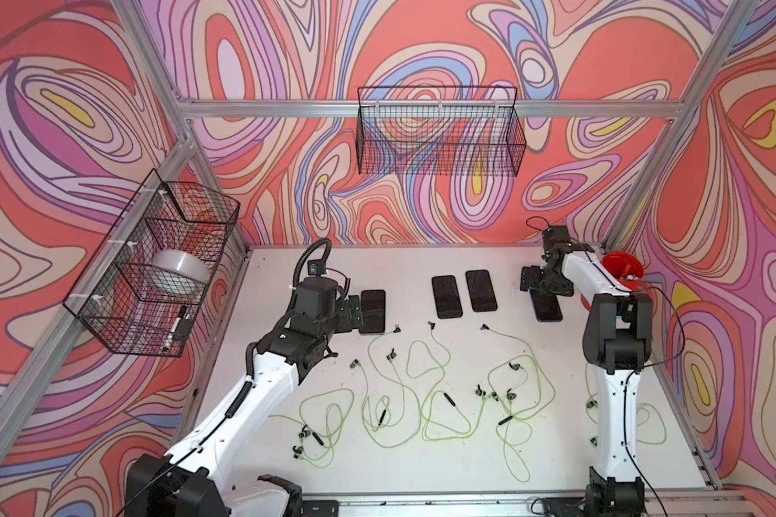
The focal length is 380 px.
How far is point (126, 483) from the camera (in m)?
0.40
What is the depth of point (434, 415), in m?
0.89
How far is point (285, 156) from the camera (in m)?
1.03
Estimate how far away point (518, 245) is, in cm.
124.3
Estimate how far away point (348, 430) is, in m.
0.87
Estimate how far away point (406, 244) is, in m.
1.27
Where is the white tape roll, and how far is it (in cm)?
(176, 269), 74.2 cm
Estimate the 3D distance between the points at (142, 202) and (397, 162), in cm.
59.8
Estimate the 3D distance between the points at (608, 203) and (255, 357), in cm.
107.6
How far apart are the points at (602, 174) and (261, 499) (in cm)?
110.8
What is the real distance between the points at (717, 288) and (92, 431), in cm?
125.8
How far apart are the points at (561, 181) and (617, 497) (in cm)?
79.6
